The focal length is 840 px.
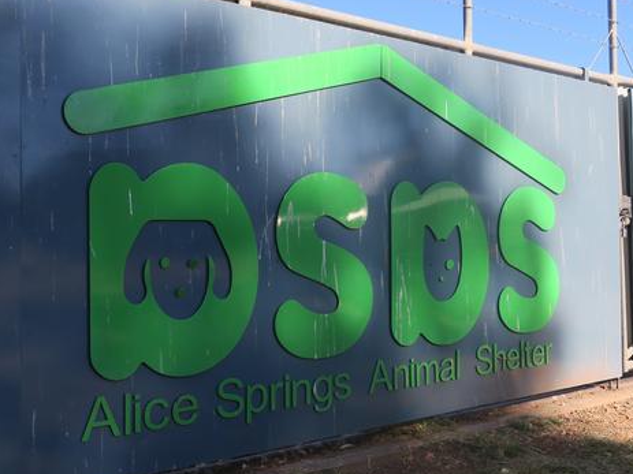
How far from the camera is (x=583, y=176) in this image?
299 inches

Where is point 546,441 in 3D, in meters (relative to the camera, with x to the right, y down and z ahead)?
(1.68, 1.50, 6.10)

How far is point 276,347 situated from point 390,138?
1.74 meters

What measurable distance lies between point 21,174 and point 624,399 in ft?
18.9

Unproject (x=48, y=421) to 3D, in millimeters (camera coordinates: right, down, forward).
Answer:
(-1371, 945, 4300)

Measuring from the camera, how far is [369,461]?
18.2 feet

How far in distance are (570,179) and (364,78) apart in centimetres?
262

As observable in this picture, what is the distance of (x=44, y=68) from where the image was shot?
14.1ft

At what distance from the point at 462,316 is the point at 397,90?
70.7 inches

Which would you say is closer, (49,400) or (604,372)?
(49,400)

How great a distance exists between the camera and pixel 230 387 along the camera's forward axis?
5033mm

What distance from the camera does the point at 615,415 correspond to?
275 inches

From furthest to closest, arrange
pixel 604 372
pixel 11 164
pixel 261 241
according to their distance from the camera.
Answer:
1. pixel 604 372
2. pixel 261 241
3. pixel 11 164

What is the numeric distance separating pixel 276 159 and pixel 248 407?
1.56m

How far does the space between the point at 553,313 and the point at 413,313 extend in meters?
1.78

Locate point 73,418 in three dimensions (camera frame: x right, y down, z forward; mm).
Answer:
(-1270, 949, 4384)

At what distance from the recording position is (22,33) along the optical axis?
13.9 ft

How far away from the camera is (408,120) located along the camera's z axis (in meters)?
6.07

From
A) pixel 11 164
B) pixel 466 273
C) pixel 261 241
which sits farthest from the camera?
pixel 466 273

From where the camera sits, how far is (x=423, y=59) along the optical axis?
6241 millimetres

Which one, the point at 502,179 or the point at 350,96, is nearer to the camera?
the point at 350,96

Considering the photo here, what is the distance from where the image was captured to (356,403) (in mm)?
5720

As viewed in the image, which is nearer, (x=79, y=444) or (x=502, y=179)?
(x=79, y=444)
